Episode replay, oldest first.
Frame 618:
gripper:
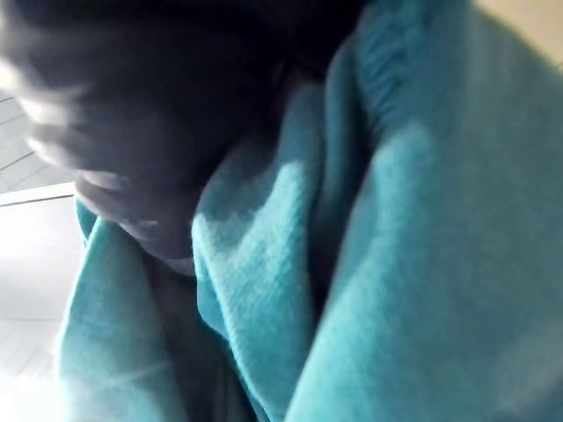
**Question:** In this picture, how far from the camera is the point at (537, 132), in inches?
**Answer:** 1.7 inches

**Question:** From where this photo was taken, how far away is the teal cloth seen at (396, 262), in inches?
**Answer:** 1.6 inches

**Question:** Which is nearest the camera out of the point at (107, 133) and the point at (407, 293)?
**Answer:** the point at (407, 293)

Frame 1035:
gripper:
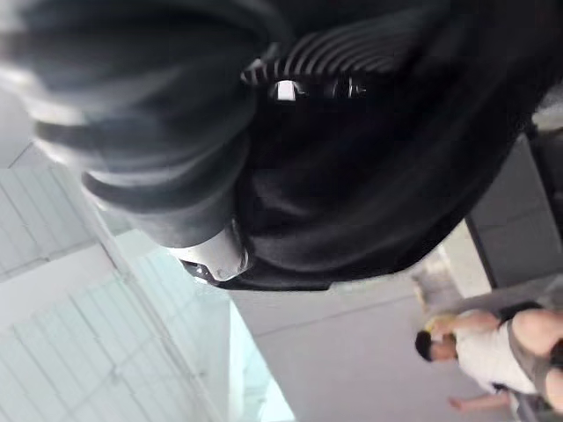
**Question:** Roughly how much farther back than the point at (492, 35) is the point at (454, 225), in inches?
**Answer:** 1.2 inches

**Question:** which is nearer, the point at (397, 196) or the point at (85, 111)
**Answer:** the point at (85, 111)

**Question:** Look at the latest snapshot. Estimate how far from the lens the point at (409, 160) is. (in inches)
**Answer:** 2.6 inches

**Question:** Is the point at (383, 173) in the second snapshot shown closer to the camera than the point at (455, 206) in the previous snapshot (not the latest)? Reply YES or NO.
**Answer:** NO

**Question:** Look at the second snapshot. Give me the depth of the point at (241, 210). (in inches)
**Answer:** 2.8 inches

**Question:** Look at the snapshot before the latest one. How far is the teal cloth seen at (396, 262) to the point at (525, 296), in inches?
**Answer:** 0.8 inches

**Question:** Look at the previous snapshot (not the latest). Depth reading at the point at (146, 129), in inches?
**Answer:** 2.6 inches

